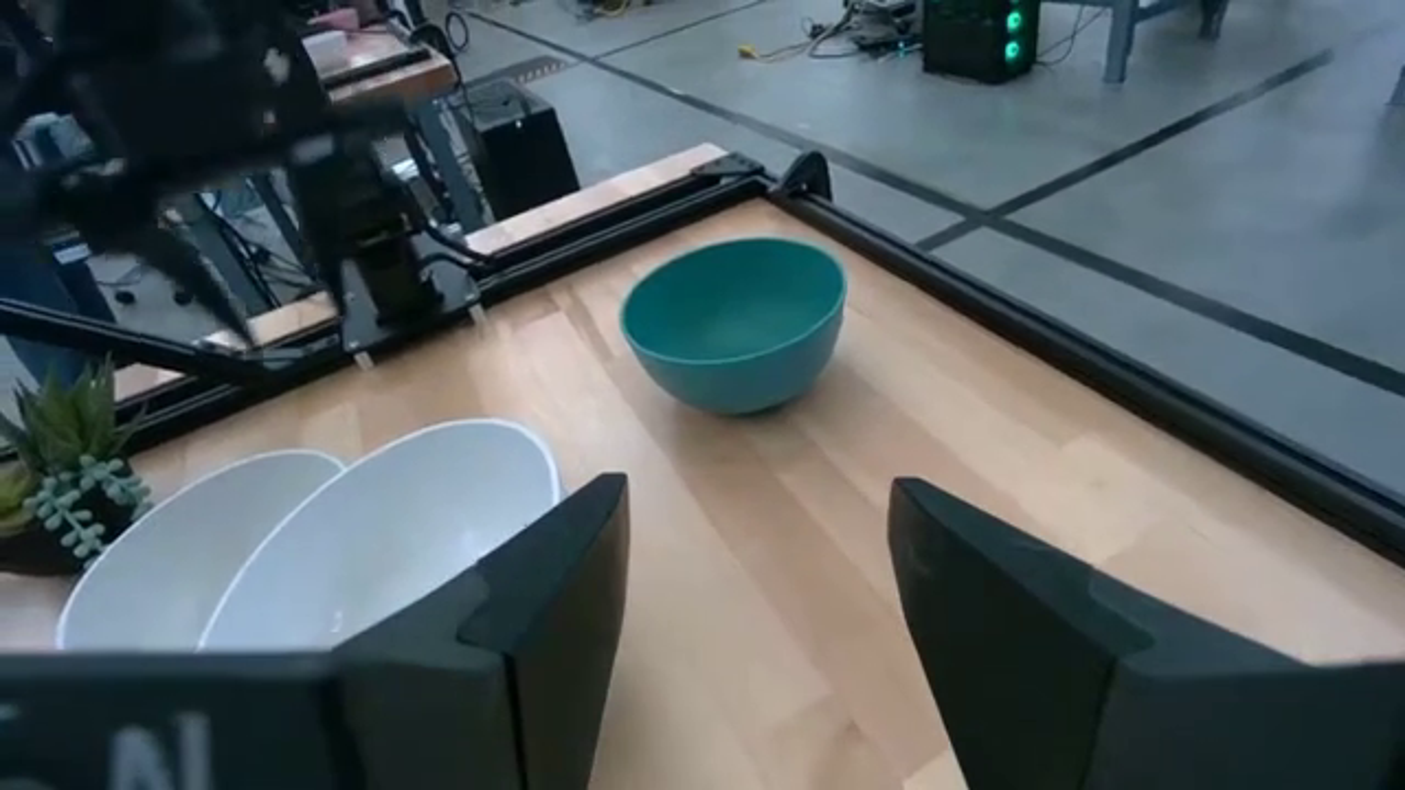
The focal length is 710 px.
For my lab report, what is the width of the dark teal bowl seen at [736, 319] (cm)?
~14.5 centimetres
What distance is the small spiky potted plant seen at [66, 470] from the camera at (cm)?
~46.6 centimetres
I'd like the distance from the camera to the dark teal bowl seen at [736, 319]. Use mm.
~538 millimetres
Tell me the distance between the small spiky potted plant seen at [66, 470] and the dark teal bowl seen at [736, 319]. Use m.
~0.469 metres
